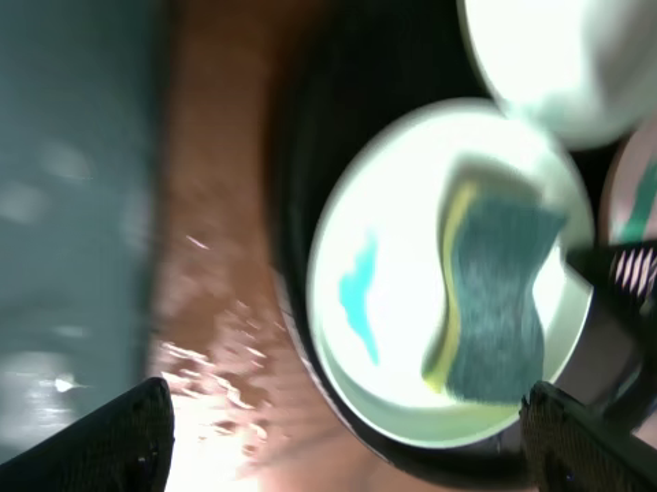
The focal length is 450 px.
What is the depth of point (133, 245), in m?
0.19
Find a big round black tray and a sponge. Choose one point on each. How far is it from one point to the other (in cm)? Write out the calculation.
Big round black tray: pixel (386, 63), depth ~ 22.1 cm
Sponge: pixel (483, 368), depth ~ 25.2 cm
Gap across the image ~ 17.1 cm
Depth gap = 25.2 - 22.1 = 3.1 cm
Total distance = sqrt(gap across the image**2 + depth gap**2) = sqrt(17.1**2 + 3.1**2) = 17.4 cm
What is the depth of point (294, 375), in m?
0.23
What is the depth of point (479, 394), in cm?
25.4
